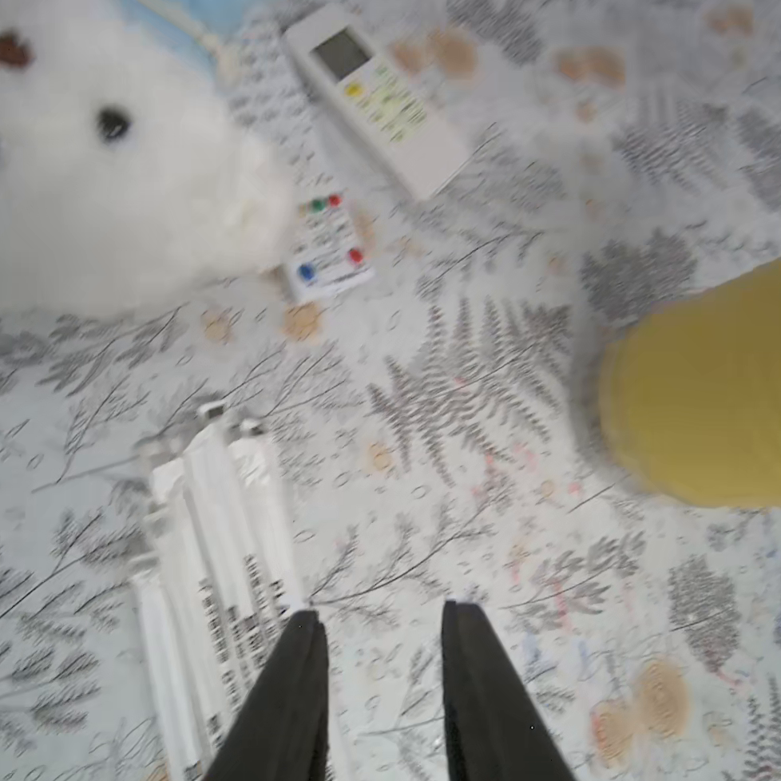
**Question:** If the image is given a quarter turn clockwise, would the plush bear end up below or above the long white remote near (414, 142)?
**Answer:** above

**Question:** Someone sharing the camera's viewpoint is told to glance toward the plush bear. With 12 o'clock straight ahead, should they glance nearer 3 o'clock or 9 o'clock?
**Answer:** 9 o'clock

**Question:** Does the yellow cup sit sideways between the long white remote and the image's right edge?
**Answer:** yes

**Question:** Suppose the long white remote were placed in the plush bear's spot. Would it appear smaller in the camera image than it does now?
**Answer:** no

**Question:** Would turning the camera to the right make the yellow cup drift toward the edge of the frame?
**Answer:** no

**Question:** Would a stick that only spans the distance from the camera to the plush bear be long enough to touch the long white remote from the camera?
**Answer:** no

